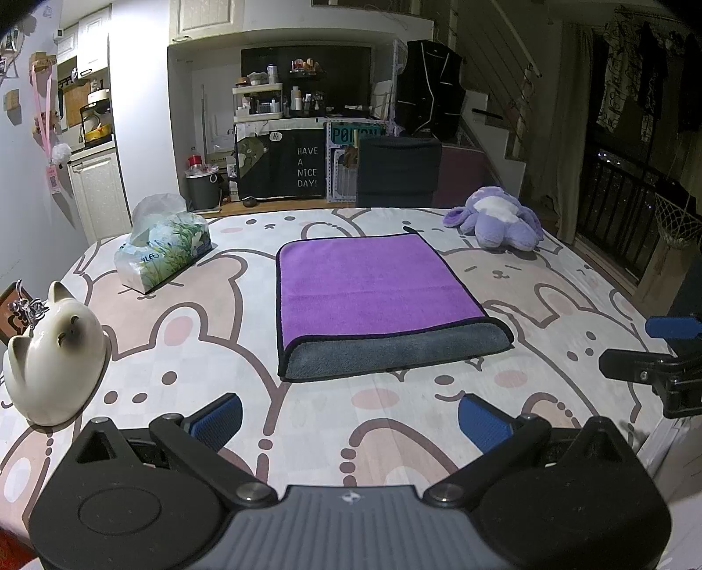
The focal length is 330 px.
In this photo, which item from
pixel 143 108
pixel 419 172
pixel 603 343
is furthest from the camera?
pixel 143 108

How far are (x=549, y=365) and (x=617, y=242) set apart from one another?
109.86 inches

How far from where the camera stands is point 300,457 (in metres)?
0.284

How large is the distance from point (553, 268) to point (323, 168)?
6.091 feet

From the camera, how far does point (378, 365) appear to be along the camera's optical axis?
0.366 metres

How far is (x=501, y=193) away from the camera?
665 millimetres

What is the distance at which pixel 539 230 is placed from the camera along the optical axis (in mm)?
695

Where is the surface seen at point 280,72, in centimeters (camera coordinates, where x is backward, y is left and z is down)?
(-169.3, 46.6, -166.0)

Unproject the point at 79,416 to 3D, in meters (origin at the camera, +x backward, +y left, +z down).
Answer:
(-0.280, 0.325, 0.115)

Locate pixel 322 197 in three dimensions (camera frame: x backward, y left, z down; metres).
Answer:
(-2.211, 0.199, -0.879)

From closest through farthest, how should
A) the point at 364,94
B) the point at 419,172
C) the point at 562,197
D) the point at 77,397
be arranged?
1. the point at 77,397
2. the point at 419,172
3. the point at 364,94
4. the point at 562,197

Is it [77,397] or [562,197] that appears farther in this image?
[562,197]

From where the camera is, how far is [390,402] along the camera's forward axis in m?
0.337

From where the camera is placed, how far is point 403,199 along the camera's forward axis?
138.8 cm

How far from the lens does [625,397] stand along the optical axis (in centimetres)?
33.1

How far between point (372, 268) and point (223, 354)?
0.925 feet

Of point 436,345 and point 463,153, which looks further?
point 463,153

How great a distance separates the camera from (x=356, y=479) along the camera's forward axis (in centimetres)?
26.9

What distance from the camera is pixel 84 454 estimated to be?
65mm

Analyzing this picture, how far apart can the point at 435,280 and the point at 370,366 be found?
0.227m

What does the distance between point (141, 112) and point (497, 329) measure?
2303mm

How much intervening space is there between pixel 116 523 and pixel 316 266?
511mm
